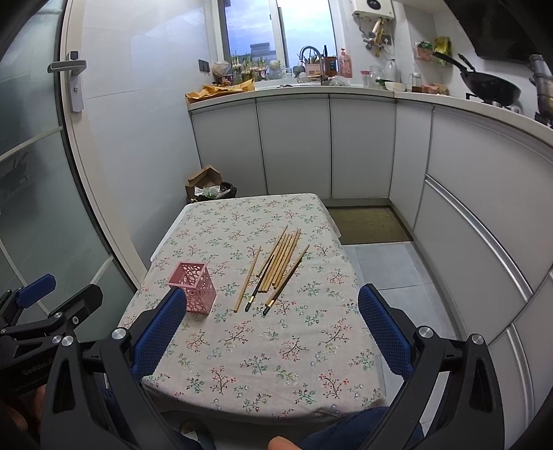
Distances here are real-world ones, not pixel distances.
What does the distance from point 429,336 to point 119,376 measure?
0.378ft

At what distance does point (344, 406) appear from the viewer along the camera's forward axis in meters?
0.246

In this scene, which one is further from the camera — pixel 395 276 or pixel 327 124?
pixel 327 124

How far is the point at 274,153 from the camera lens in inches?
47.78

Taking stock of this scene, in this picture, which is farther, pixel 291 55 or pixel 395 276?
pixel 291 55

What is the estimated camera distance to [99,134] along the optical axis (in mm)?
483

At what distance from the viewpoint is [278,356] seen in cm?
35.3

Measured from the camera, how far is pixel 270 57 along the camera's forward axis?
4.548ft

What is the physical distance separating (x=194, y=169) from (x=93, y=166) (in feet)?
2.787

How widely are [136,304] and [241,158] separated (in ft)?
3.312

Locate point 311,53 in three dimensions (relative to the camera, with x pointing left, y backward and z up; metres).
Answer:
(-0.281, -1.261, 1.340)

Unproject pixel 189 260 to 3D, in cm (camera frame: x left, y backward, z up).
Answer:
(26.9, -62.2, -10.8)

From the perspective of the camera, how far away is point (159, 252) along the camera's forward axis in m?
0.653

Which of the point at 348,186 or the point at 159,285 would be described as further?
the point at 348,186

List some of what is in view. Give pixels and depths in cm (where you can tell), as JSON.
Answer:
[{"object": "floral tablecloth", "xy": [269, 349], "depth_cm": 36.8}, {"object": "pink perforated utensil holder", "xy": [193, 286]}]

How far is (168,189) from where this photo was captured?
939mm

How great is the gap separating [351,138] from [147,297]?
4.037 ft

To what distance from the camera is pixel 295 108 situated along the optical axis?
1.056 metres
